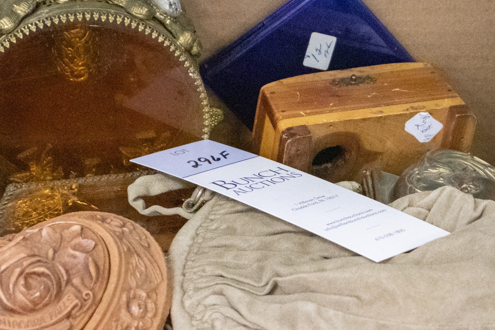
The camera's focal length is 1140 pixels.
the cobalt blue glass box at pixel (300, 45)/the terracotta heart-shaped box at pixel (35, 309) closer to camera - The terracotta heart-shaped box
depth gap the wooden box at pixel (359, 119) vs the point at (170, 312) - 4.6 in
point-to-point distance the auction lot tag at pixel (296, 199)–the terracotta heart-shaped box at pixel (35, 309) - 6.0 in
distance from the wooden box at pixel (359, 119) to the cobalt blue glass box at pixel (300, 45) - 3.3 in
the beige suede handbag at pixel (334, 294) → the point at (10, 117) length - 9.8 in
